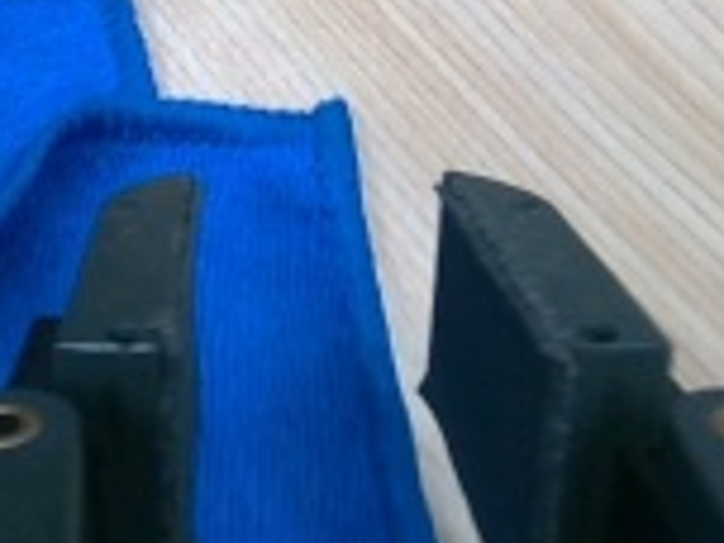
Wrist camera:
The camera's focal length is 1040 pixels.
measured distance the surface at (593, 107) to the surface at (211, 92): 58 mm.
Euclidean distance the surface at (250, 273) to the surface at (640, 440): 69 mm.
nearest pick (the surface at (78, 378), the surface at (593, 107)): The surface at (78, 378).
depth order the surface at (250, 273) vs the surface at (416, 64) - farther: The surface at (416, 64).
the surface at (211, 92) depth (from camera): 153 mm.
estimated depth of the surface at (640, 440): 77 mm.
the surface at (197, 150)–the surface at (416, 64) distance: 38 mm.
